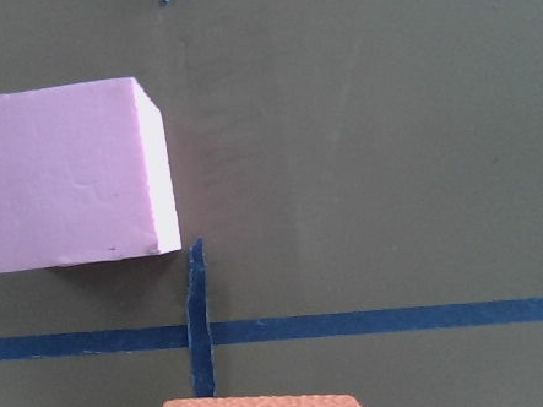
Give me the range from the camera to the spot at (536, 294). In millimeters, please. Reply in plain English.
Estimated at 249 mm.
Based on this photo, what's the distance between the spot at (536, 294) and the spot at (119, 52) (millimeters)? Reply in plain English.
My estimate is 206 mm.
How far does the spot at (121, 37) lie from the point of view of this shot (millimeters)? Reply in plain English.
247 mm, roughly.
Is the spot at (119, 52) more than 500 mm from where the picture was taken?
No.
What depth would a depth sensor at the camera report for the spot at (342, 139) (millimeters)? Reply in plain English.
Roughly 249 mm from the viewpoint.
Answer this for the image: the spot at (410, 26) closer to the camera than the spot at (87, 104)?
No.
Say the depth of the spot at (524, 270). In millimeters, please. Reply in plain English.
The depth is 249 mm.
